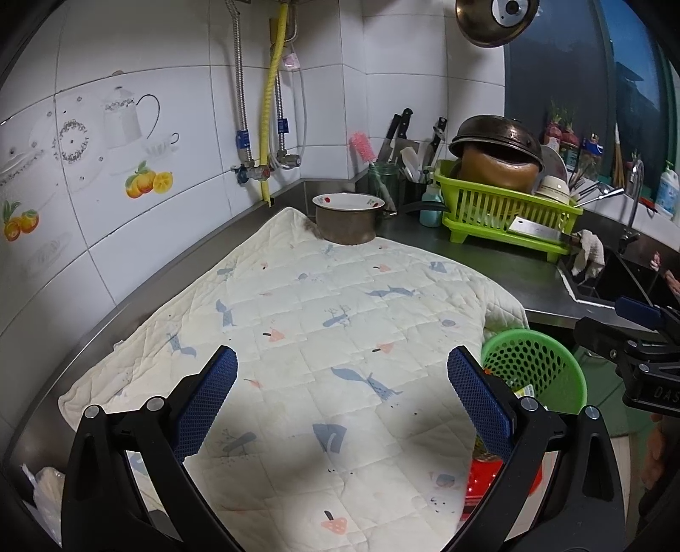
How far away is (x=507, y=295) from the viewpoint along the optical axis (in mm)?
459

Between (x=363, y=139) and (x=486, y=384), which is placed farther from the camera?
(x=363, y=139)

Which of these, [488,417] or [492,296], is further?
[492,296]

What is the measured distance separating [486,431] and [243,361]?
37.0cm

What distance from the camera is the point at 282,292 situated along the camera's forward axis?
19.86 inches

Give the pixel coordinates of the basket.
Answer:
(540, 361)

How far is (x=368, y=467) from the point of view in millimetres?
236

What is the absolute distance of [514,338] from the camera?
46.6 cm

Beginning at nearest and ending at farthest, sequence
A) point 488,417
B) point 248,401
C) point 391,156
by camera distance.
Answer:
point 488,417 < point 248,401 < point 391,156

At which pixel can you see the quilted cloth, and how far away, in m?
[340,306], 0.466 m

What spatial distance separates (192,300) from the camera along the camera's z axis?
440mm

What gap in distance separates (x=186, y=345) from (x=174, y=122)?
1.311 feet

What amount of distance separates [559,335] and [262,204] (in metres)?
0.797

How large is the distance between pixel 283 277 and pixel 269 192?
26.5 centimetres

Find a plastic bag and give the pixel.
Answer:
[45,497]

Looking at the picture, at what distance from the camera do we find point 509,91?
23.77 inches

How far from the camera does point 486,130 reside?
19.05 inches

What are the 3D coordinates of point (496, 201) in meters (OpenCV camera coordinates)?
(0.378, -0.178, 0.545)

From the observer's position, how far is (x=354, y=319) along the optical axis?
436mm

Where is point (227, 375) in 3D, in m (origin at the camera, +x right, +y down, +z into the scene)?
(-0.048, 0.043, 0.097)
